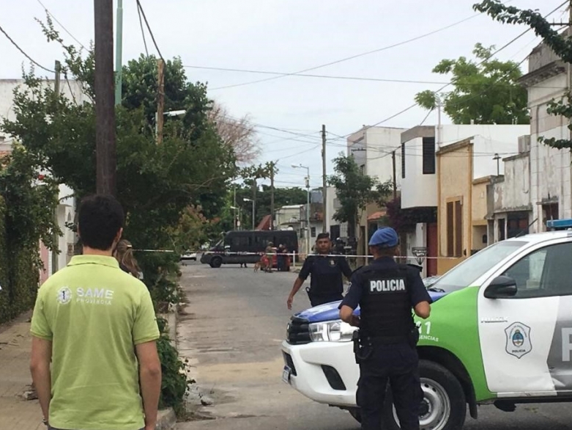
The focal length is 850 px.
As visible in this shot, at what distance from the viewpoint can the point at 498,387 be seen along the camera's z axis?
7.25m

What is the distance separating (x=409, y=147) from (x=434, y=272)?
5925 mm

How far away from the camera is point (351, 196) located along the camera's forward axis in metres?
49.8

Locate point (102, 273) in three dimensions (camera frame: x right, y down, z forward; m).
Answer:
(-0.79, 0.25, 3.66)

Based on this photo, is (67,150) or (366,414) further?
(67,150)

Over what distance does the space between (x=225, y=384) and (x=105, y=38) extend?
481 centimetres

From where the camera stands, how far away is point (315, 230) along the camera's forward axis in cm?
7574

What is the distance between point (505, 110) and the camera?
57218mm

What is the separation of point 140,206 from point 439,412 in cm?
463

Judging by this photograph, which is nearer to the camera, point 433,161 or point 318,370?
point 318,370

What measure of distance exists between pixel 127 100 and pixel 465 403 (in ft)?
84.7

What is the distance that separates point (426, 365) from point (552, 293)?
130 cm

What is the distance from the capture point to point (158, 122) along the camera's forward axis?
23820 mm

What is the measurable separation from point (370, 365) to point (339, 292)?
452 centimetres

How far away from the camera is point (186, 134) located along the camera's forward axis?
11.5 metres

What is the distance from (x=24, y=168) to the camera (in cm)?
1041

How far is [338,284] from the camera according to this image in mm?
10530

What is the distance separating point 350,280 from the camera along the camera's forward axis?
21.8ft

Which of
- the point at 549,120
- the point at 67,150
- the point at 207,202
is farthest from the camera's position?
the point at 207,202

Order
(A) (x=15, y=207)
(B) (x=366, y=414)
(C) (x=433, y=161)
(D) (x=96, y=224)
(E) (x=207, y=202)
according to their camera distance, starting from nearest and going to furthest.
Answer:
(D) (x=96, y=224) < (B) (x=366, y=414) < (A) (x=15, y=207) < (E) (x=207, y=202) < (C) (x=433, y=161)

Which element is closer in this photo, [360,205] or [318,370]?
[318,370]

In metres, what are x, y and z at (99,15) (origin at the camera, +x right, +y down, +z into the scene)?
(-2.00, -2.14, 9.14)

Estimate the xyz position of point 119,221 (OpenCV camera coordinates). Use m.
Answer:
(-0.74, 0.03, 3.75)
